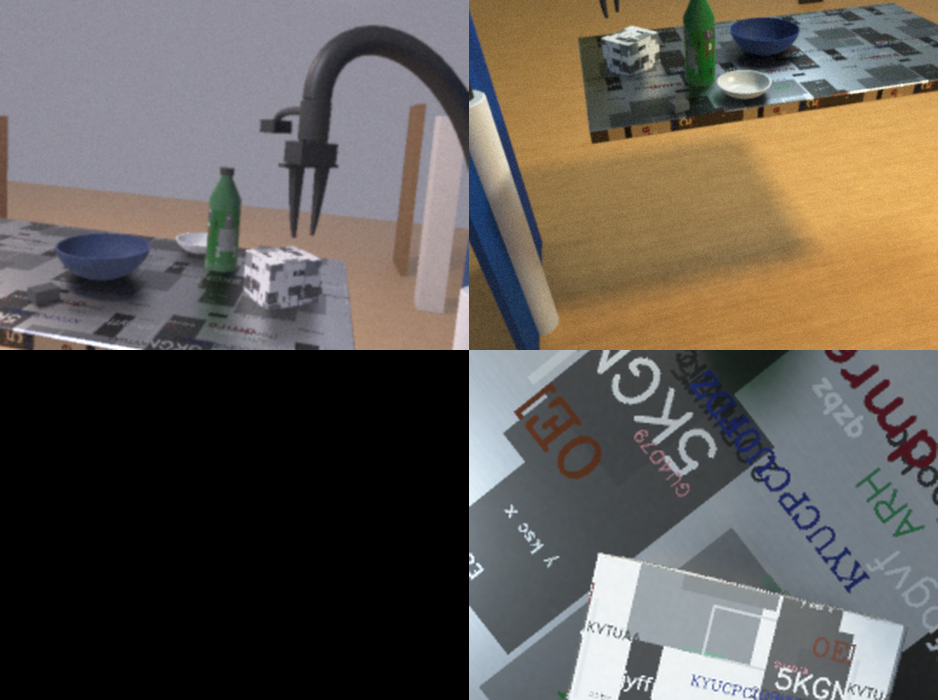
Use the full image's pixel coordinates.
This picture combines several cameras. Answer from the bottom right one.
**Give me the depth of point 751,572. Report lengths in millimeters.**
Around 279 millimeters.

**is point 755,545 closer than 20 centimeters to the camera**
No.

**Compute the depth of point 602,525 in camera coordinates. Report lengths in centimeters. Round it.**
Around 28 centimeters.

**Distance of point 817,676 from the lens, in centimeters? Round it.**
Around 20 centimeters.

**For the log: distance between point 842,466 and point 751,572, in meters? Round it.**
Around 0.06 meters.

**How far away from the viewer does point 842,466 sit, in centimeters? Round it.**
Around 28 centimeters.

